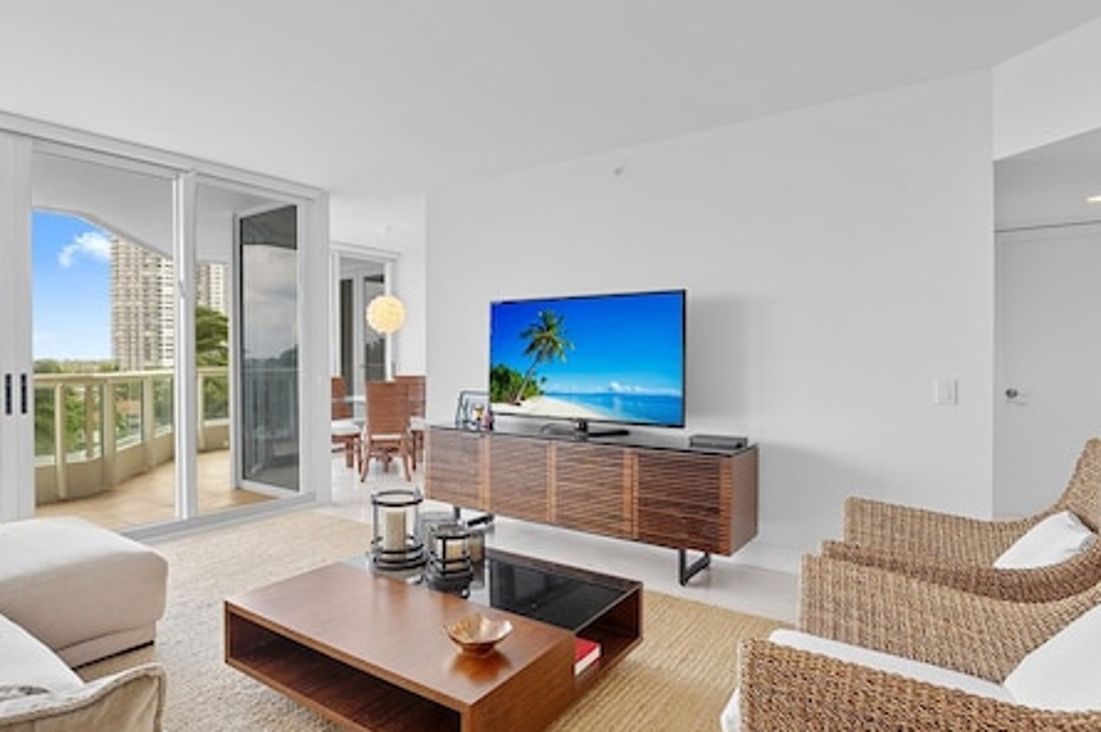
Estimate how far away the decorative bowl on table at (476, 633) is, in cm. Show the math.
Endpoints: (446, 629), (508, 637)
Physical span ≈ 17.5 cm
Apparent span = √((508 - 446)² + (637 - 629)²) = 63 px
Focal length ≈ 670 px
Distance = focal length · physical span / apparent span = 670 · 17.5 / 63 = 186.1 cm
